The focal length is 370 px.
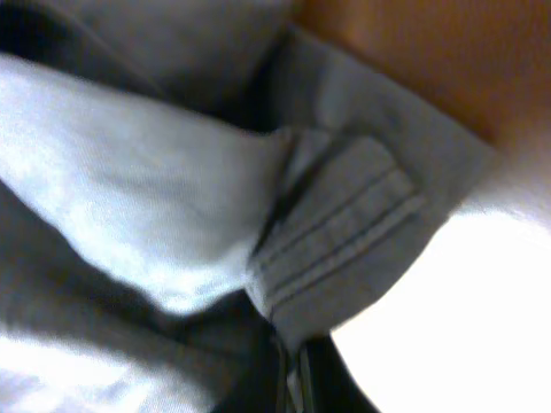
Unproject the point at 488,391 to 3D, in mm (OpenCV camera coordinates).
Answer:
(67, 58, 113)

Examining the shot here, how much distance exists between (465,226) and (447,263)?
13 mm

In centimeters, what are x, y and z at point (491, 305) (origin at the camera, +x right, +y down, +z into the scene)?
(6.0, 2.8, 10.1)

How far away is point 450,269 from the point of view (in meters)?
0.10

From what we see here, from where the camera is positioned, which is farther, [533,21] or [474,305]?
[474,305]

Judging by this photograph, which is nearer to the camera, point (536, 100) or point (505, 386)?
point (536, 100)

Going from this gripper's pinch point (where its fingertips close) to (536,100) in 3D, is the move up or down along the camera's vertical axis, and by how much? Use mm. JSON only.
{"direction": "up", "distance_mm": 57}

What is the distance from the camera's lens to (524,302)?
0.316ft

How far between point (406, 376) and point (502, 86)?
0.10 metres

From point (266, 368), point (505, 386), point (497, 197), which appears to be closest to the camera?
point (266, 368)

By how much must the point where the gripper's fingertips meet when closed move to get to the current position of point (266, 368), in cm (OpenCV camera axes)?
(-0.5, -0.5, -2.8)

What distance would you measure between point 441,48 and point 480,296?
0.220 ft

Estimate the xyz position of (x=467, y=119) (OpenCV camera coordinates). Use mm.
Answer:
(45, -20, 85)

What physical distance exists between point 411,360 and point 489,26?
0.331 ft

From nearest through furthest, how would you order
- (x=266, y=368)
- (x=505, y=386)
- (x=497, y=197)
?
1. (x=266, y=368)
2. (x=497, y=197)
3. (x=505, y=386)

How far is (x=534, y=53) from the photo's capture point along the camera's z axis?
74 mm

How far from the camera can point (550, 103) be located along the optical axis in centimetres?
7.6

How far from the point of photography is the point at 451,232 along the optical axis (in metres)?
0.10

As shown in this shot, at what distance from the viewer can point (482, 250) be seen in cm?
9.6

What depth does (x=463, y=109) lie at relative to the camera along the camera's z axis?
8.5cm

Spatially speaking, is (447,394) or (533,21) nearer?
(533,21)

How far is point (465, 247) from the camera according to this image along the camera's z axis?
0.10m

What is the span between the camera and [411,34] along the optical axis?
0.08 metres

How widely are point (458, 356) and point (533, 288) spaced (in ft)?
0.11

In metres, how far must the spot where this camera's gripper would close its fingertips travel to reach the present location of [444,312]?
0.05

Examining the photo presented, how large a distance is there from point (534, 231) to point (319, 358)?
0.06m

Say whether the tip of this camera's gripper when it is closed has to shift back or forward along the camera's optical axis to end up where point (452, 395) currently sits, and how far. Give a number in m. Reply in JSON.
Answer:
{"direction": "forward", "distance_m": 0.025}
